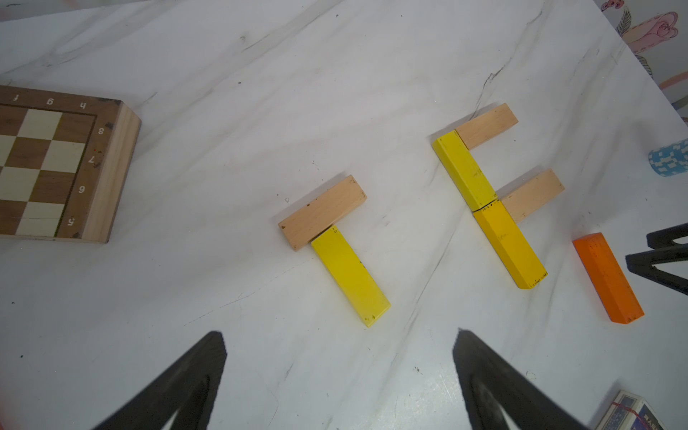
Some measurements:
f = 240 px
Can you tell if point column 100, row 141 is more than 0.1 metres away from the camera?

yes

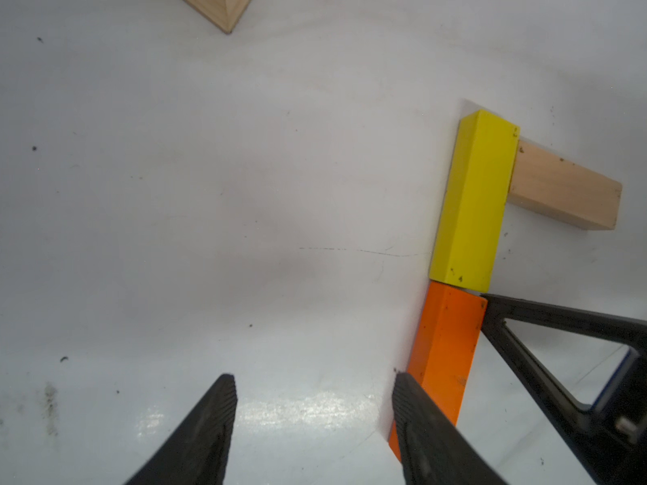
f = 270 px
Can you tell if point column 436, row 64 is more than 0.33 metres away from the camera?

no

